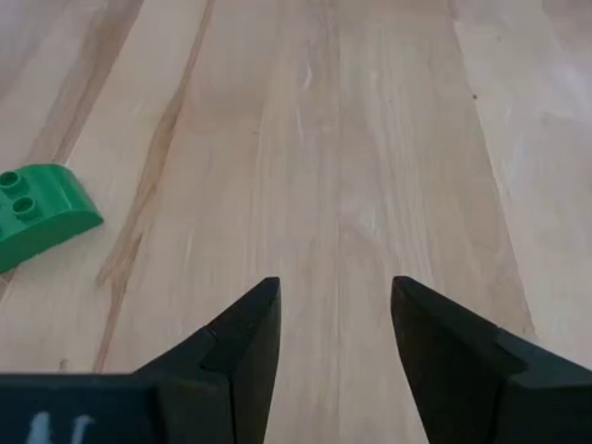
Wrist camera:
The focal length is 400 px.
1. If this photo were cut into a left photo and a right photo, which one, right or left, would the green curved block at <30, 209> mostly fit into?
left
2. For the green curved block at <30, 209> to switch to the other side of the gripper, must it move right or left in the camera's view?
right
